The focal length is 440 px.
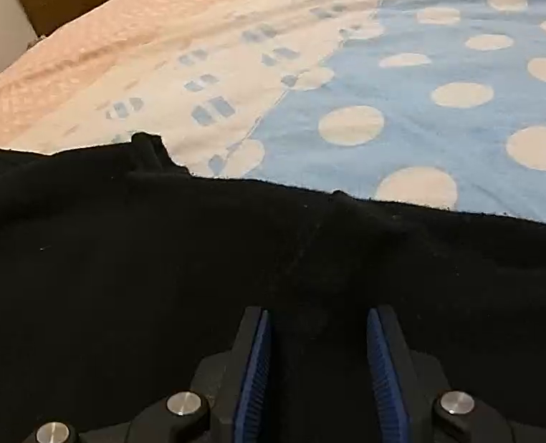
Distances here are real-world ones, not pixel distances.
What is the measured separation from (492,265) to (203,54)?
0.945ft

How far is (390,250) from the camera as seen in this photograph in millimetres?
124

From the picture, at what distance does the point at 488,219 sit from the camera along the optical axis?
0.408ft

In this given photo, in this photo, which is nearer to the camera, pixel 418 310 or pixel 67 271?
pixel 418 310

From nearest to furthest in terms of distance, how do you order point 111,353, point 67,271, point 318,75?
point 111,353
point 67,271
point 318,75

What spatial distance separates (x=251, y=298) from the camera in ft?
0.432

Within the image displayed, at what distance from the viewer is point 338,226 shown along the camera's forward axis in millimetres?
133

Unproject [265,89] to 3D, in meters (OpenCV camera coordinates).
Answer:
(-0.005, -0.078, 0.254)

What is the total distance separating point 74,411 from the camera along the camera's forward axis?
0.121 metres

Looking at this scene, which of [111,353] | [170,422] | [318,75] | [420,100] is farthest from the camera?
[318,75]

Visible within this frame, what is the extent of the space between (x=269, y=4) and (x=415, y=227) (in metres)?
0.326

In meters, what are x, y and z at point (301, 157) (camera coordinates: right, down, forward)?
(0.013, -0.028, 0.196)

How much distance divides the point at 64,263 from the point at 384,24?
0.250m

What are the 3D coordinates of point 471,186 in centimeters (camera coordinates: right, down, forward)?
(7.4, -1.3, 15.3)

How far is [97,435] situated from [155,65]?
329 millimetres

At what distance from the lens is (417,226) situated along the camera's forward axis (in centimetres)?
13.0

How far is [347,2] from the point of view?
0.330 meters

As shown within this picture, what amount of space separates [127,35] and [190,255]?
0.384 m

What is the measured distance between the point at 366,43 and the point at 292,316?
20.9cm

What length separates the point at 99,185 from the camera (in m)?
0.200

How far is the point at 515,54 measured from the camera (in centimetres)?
20.9

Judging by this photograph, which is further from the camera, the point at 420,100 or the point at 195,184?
the point at 420,100

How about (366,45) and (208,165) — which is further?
(366,45)
